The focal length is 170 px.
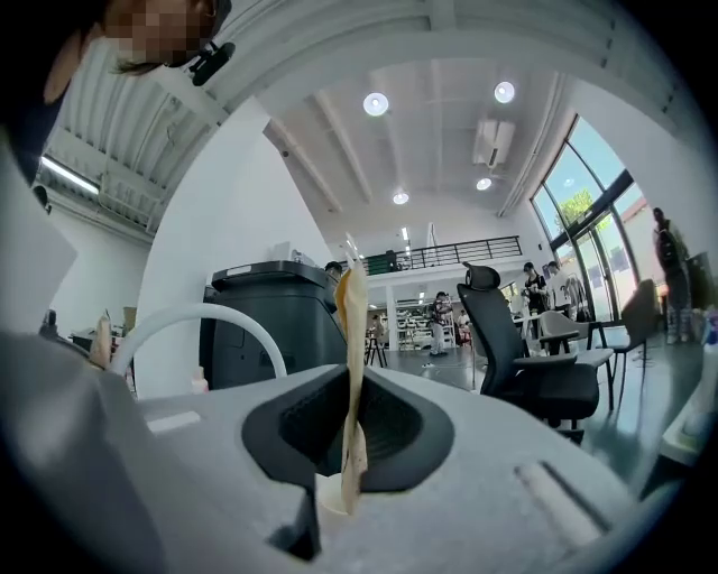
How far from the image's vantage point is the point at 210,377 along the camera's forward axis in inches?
20.07

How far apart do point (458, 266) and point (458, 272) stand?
219mm

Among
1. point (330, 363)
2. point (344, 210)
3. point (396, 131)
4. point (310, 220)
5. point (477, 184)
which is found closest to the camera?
point (330, 363)

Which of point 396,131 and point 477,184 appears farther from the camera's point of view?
point 477,184

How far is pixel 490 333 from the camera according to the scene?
0.68m

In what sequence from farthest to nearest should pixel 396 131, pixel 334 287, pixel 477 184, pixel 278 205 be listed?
pixel 477 184 > pixel 396 131 > pixel 278 205 > pixel 334 287

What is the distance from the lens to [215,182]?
0.60m

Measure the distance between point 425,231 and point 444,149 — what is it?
267.0cm

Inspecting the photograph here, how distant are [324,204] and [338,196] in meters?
0.61

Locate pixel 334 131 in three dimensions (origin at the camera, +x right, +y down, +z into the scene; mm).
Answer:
(-620, -4096, 3615)

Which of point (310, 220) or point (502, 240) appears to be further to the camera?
point (502, 240)

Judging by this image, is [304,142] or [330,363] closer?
[330,363]

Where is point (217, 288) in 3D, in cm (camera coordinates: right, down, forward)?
(-60.7, 2.0, 60.7)

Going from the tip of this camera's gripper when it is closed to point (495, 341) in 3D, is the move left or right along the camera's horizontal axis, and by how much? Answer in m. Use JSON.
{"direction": "right", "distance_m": 0.663}

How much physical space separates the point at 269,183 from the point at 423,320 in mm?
5063

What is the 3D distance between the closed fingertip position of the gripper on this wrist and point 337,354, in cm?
55.0

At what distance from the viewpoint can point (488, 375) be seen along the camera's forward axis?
0.60 m

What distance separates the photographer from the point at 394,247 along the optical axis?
5.91m

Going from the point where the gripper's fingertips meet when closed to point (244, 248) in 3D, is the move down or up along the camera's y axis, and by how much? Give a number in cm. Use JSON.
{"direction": "up", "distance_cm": 43.1}

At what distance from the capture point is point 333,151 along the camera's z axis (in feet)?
13.94

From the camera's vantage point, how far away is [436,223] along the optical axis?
17.661 feet

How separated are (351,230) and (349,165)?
2.29 meters

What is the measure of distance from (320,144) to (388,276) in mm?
4636

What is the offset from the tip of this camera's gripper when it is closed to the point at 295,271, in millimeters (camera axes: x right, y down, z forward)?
(-190, -92, 409)

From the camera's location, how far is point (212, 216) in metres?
0.60

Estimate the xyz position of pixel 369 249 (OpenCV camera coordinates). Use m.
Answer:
(0.427, -1.276, 6.117)

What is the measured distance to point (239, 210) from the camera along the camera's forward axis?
1.54 m
